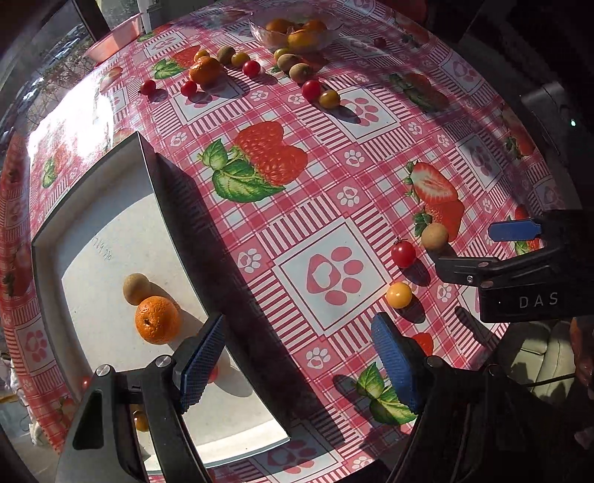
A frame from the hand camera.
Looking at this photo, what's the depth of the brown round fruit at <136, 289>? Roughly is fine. 14 centimetres
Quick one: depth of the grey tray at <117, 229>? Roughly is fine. 17 centimetres
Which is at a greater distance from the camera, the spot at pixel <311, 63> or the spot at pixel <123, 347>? the spot at pixel <311, 63>
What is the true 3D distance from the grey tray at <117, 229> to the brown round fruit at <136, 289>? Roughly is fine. 7 centimetres
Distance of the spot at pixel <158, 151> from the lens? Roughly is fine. 19 centimetres
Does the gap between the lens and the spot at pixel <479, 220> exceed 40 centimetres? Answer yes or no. no
